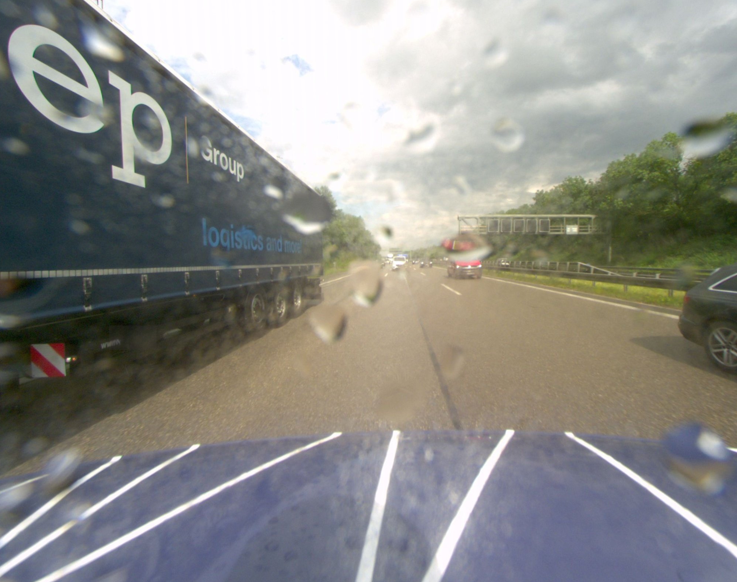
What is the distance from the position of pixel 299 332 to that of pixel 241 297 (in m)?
2.07

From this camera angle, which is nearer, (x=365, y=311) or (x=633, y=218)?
(x=365, y=311)

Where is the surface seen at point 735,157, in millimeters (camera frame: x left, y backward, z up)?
(-37899, -30460, 13734)

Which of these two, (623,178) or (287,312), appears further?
(623,178)

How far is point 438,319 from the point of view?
357 inches

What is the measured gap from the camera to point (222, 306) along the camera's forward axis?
6103 mm

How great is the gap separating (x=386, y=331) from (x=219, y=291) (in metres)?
3.76

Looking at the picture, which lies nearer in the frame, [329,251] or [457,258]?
[457,258]

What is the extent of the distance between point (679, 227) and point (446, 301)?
50.6 meters

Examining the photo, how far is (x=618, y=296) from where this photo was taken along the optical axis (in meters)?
10.9

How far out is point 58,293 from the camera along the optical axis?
3.00 meters

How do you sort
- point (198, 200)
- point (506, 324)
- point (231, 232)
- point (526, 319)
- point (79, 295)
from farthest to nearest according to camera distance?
point (526, 319), point (506, 324), point (231, 232), point (198, 200), point (79, 295)

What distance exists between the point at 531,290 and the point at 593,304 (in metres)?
4.56

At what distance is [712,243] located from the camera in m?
34.5

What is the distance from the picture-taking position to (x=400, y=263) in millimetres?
44543

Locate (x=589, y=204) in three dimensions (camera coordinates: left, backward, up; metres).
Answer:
(-51.33, -72.21, 19.86)

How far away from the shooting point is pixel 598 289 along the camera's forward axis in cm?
1306

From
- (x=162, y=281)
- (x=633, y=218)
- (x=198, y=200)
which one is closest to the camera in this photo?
(x=162, y=281)

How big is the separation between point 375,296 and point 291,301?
669 cm

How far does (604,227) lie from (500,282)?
40.8 metres

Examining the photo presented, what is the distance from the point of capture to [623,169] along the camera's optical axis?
43.4 metres

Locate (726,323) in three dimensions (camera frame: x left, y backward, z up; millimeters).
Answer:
(-4443, -3832, -408)

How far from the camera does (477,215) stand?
1898 inches
